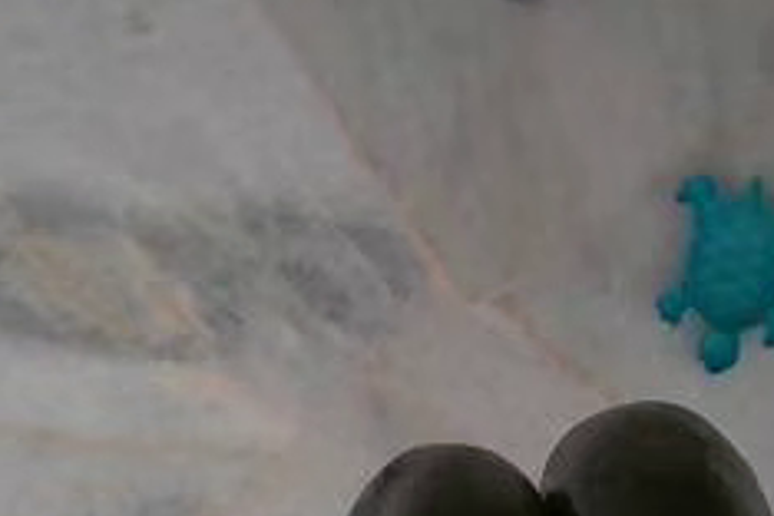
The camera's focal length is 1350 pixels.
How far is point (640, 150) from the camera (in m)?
0.650
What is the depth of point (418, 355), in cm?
65.3
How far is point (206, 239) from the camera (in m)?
0.663
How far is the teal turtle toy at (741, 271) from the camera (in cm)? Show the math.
Physical size: about 9.2 cm
Opposite edges: (723, 371), (758, 179)
Size in pixels = sqrt((758 - 723)^2 + (371 - 179)^2) = 195 px
Depth = focal length * physical size / size in pixels = 1350 * 9.2 / 195 = 63.7 cm
